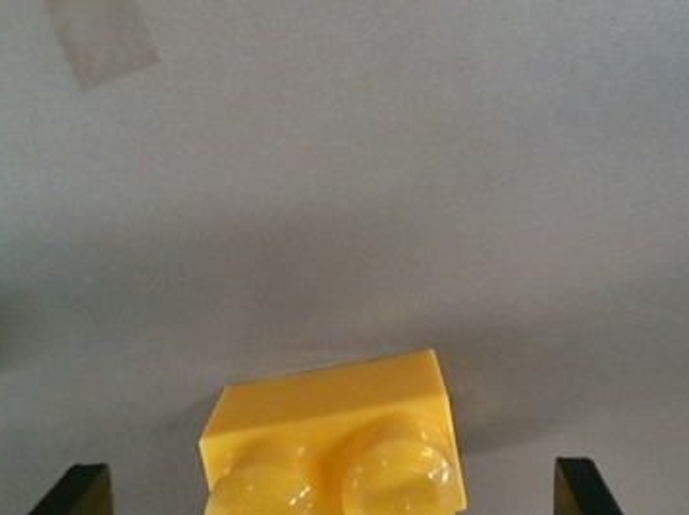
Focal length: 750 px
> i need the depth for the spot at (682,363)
Approximately 21.9 centimetres
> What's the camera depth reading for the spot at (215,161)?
Approximately 21.0 centimetres
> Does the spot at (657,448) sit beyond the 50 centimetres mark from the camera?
No
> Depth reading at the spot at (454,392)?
Approximately 22.1 centimetres
